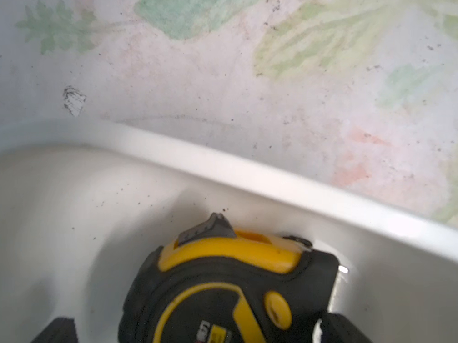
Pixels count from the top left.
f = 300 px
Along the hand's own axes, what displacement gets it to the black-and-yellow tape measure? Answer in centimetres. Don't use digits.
Right: one centimetre / up: one centimetre / back: one centimetre.

